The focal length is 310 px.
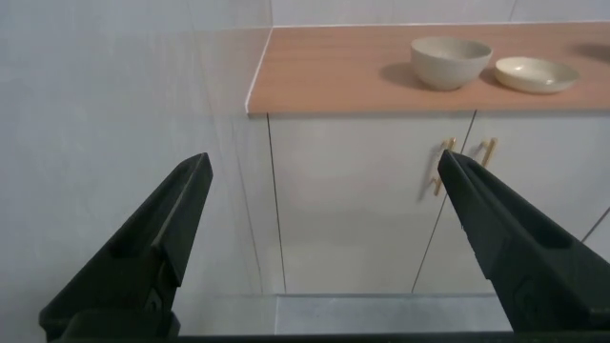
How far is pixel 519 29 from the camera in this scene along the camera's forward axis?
879 millimetres

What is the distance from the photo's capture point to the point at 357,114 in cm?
50.7

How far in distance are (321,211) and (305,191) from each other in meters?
0.06

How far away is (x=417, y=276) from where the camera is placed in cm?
78.8

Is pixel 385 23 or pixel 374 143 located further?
pixel 385 23

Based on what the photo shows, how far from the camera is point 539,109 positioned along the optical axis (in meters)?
0.52

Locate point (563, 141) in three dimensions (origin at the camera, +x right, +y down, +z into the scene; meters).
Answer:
(0.462, -0.062, 0.548)

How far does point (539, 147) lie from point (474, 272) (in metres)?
0.37

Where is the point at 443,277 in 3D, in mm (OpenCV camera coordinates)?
(355, 259, 788)

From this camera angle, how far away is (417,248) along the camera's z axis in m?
0.72

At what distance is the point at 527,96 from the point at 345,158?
33.9 centimetres

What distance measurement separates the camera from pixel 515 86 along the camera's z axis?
56.2 cm

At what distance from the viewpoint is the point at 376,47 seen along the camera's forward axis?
78.5cm

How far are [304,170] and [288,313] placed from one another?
574 millimetres

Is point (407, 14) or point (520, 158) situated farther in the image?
point (407, 14)

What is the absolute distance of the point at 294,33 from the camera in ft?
2.81

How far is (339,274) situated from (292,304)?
266 mm

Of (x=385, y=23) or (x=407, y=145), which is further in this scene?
(x=385, y=23)

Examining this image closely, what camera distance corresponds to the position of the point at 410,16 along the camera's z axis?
90.0cm

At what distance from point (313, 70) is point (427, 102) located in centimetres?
24.5

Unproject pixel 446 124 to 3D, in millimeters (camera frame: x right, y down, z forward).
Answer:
(238, -86, 518)
